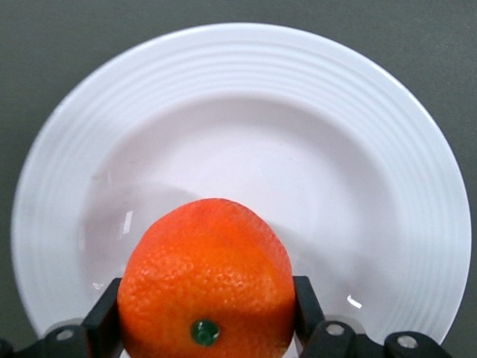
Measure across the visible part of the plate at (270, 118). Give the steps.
True span ≈ 20.3 cm
Opposite edges: (21, 176), (463, 186)
Span in pixels = √((463 - 21)² + (186 - 176)²) = 442 px
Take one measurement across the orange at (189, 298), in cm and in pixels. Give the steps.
True span ≈ 6.0 cm
Opposite edges: (119, 307), (292, 286)
Span in pixels = √((292 - 119)² + (307 - 286)²) = 174 px
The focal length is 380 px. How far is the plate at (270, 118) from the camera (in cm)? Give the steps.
Distance = focal length · true span / span in pixels = 380 · 20.3 / 442 = 17.5 cm
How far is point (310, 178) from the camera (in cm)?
19.5
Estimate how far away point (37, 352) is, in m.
0.11
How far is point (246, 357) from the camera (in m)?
0.12
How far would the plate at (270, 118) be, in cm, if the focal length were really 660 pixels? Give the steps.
Distance = focal length · true span / span in pixels = 660 · 20.3 / 442 = 30.3 cm
